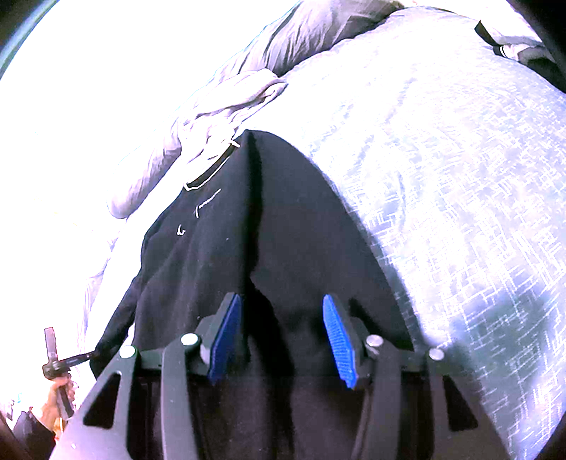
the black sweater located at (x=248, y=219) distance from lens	22.1cm
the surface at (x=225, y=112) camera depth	58.2cm
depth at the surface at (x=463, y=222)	11.8cm
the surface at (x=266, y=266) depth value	18.6cm
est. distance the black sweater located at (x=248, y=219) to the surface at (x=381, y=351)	18.2cm
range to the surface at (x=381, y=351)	6.6cm
